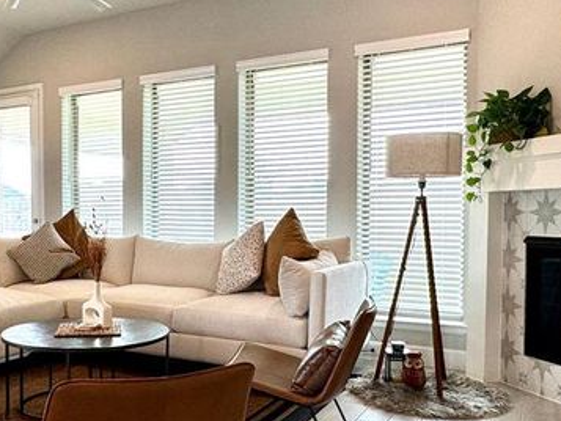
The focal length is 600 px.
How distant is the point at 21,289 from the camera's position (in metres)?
4.35

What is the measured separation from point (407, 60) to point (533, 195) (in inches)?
53.4

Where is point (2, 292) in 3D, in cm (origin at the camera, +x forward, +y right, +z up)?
(411, -206, -61)

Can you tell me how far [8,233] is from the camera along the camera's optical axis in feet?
20.8

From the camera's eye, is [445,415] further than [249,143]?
No

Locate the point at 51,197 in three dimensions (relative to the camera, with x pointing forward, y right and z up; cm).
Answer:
(598, -242, 14)

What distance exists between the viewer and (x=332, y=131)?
4848 millimetres

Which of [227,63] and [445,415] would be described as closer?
[445,415]

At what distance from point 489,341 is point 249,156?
2327 mm

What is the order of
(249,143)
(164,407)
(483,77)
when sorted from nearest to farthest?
(164,407)
(483,77)
(249,143)

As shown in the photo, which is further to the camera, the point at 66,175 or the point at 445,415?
the point at 66,175

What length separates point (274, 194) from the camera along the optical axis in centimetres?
505

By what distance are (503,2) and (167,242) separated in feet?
9.67

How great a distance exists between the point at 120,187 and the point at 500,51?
339 centimetres

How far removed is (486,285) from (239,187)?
207 cm

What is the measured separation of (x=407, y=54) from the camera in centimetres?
466

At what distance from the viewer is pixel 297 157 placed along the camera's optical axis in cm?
497

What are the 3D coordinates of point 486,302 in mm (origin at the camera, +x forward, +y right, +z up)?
(4192, 1320, -622)

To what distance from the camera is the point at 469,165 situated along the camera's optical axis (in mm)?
4201

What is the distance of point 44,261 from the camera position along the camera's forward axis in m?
4.64

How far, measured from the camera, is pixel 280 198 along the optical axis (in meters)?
5.03

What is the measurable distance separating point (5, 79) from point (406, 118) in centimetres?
426

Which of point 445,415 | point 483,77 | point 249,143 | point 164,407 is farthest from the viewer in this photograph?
point 249,143
